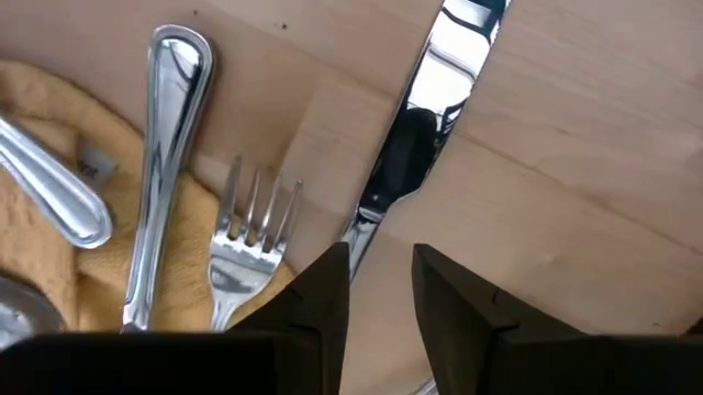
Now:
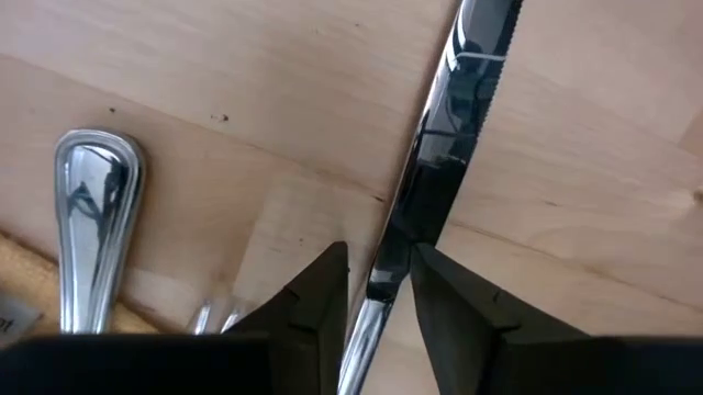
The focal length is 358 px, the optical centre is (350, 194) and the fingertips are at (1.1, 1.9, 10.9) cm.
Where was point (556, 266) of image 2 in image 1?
[559, 191]
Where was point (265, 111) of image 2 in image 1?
[317, 22]
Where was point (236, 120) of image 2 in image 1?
[294, 28]
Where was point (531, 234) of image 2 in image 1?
[538, 158]
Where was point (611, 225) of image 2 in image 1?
[619, 158]
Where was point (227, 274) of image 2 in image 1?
[274, 166]
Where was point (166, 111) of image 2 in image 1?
[238, 16]
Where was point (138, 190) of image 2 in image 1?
[209, 81]
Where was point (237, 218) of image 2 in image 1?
[286, 116]
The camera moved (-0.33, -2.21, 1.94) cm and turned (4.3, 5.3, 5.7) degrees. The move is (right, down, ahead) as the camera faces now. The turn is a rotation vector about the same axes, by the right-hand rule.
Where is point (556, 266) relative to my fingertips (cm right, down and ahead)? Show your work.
Match in image 1: (559, 191)
Lens distortion: small
Corrected for the turn = (559, 191) rotated by (-4.3, -5.3, -5.7) degrees = (517, 199)
Disparity in y = 199 - 266 = -67 px
Pixels from centre = 199 - 194 = 5 px
Depth = (focal length * move down - pixels from centre * move ahead) / disparity = (358 * (-2.21) - 5 * 1.94) / (-67) = (-791.18 - 9.7) / (-67) = -800.88 / (-67) = 12.0 cm
Right of the camera = (x - centre x) * depth / focal length = (556 - 350) * 12.0 / 358 = 6.9 cm
Down from the camera = (y - centre y) * depth / focal length = (266 - 194) * 12.0 / 358 = 2.4 cm
Offset = (right, down, depth) - fingertips = (6.9, 2.4, 12.0) - (1.1, 1.9, 10.9) = (5.8, 0.5, 1.1) cm
Would closing now pinch that exact spot? no
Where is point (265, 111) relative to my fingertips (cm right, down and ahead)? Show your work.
Match in image 1: (317, 22)
Lens distortion: small
Corrected for the turn = (317, 22) rotated by (-4.3, -5.3, -5.7) degrees = (269, 57)
Disparity in y = 57 - 111 = -54 px
Pixels from centre = 57 - 194 = -137 px
Depth = (focal length * move down - pixels from centre * move ahead) / disparity = (358 * (-2.21) - (-137) * 1.94) / (-54) = (-791.18 - (-265.78)) / (-54) = -525.4 / (-54) = 9.7 cm
Right of the camera = (x - centre x) * depth / focal length = (265 - 350) * 9.7 / 358 = -2.3 cm
Down from the camera = (y - centre y) * depth / focal length = (111 - 194) * 9.7 / 358 = -2.2 cm
Offset = (right, down, depth) - fingertips = (-2.3, -2.2, 9.7) - (1.1, 1.9, 10.9) = (-3.4, -4.1, -1.2) cm
Would closing now pinch that exact spot? no
